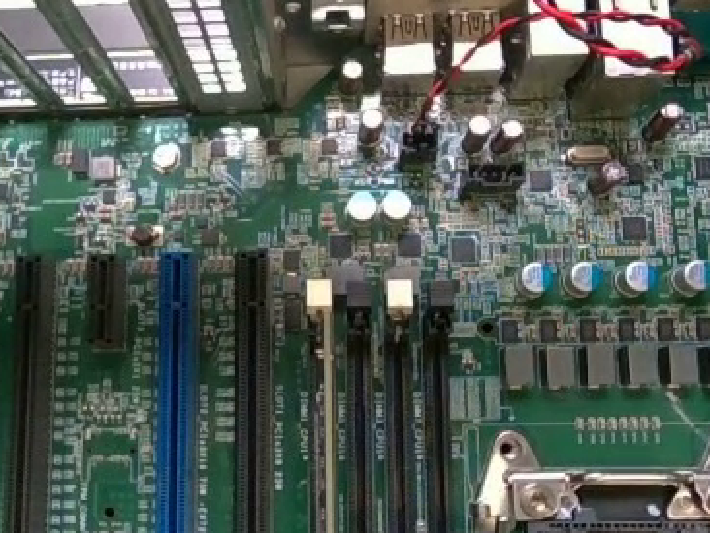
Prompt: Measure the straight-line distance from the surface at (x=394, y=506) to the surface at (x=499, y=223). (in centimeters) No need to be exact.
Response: 8 centimeters

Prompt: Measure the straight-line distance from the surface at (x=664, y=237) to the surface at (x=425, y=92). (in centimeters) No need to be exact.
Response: 8 centimeters

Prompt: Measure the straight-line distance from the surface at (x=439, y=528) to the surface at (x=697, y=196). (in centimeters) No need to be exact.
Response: 11 centimeters

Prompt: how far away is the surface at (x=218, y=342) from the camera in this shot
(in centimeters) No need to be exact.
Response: 21 centimeters

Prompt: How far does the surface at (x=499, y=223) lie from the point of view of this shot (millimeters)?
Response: 216 millimeters

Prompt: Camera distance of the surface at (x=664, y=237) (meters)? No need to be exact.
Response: 0.22 meters

